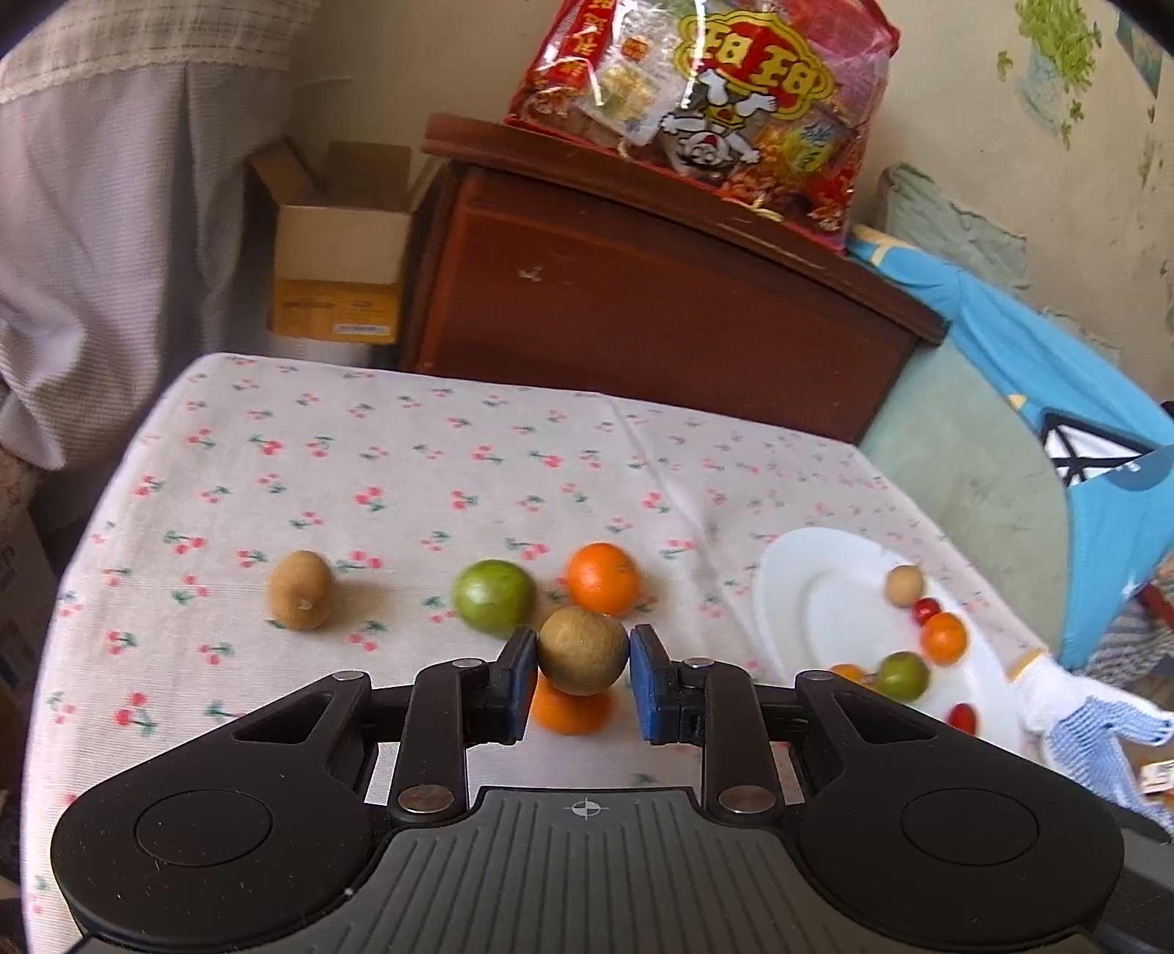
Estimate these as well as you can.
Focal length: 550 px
[request] In camera depth, does carrying the brown wooden cabinet located at column 646, row 294 to the green fruit located at column 494, row 596 take it farther from the lens or closer to the lens?
(A) closer (B) farther
[reply] (A) closer
[request] Give the horizontal direction the cardboard box located at column 338, row 272 has to move in to be centred in the image.
(A) right (B) left
[reply] (A) right
[request] In the robot's view, is the green fruit located at column 494, row 596 wider than 2 cm?
(A) Yes (B) No
[reply] (A) Yes
[request] To get to the red snack bag located at column 705, row 89, what vertical direction in the photo does the brown kiwi need to move in?
(A) up (B) down
[reply] (A) up
